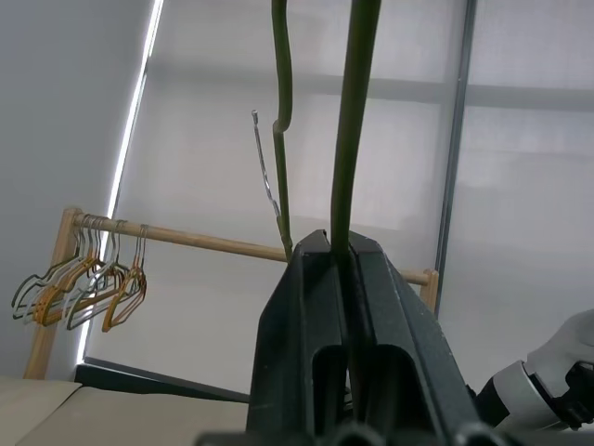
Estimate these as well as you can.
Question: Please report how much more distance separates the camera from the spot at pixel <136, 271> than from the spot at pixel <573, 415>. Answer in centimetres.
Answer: By about 51.2 centimeters.

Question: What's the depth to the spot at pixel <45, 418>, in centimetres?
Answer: Roughly 57.8 centimeters from the viewpoint.

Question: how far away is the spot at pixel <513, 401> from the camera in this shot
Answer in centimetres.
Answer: Its depth is about 34.5 centimeters.

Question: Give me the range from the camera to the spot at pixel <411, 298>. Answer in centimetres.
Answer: About 7.0 centimeters.

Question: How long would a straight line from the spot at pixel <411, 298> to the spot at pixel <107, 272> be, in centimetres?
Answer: It's about 79.9 centimeters.

